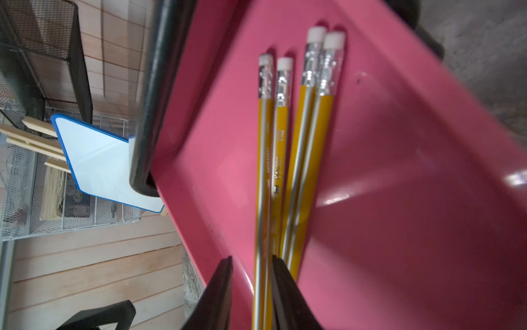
Aiming the tool tip at the yellow pencil located at <332, 56> without moving forward requires 28 millimetres right and 90 millimetres up.
Along the gripper's pointing direction, the yellow pencil located at <332, 56> lies ahead of the fingertips by 14 millimetres.
